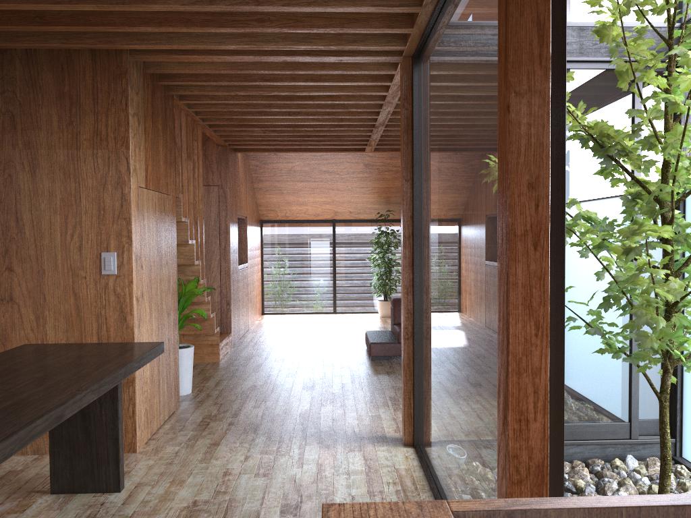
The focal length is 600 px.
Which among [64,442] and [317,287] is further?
[317,287]

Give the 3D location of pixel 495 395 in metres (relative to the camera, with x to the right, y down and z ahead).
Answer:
(0.44, 0.42, 1.87)

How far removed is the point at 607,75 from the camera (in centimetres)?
356

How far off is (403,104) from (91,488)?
8.64 ft

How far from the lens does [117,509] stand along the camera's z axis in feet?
9.04

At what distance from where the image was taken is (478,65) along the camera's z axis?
2048 millimetres

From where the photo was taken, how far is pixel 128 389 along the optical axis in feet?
11.4

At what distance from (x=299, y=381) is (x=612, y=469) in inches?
103

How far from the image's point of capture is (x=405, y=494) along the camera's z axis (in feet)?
9.48

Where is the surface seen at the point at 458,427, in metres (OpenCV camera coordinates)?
(0.42, 0.67, 2.42)

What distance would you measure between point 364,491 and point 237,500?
61 cm

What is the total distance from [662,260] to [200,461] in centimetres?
256

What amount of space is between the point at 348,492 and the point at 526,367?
1.76 metres

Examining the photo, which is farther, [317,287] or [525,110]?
[317,287]

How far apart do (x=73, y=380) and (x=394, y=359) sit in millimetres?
4198

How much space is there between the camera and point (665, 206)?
8.43 ft

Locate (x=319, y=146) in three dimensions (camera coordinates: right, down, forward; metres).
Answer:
(-0.41, -1.33, 6.81)

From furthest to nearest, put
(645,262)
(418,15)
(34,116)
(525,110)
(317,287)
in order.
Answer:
(317,287)
(34,116)
(418,15)
(645,262)
(525,110)

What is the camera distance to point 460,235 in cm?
235

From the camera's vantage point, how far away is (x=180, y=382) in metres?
4.74

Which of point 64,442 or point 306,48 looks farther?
point 306,48

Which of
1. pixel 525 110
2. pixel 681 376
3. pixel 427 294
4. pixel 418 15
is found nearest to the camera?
pixel 525 110

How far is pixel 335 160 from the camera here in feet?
27.8
